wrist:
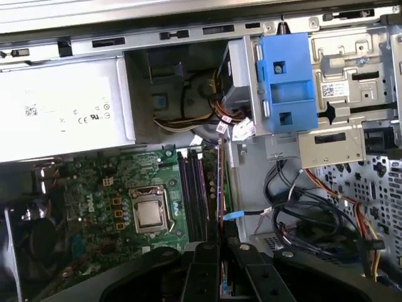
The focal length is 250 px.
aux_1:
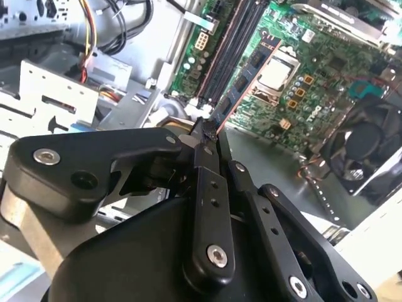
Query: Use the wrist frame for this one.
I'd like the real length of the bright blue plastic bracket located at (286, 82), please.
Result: Around 81 mm
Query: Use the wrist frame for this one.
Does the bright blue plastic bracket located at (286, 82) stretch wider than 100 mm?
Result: Nope
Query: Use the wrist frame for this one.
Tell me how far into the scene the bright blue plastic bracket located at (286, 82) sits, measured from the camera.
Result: Around 210 mm
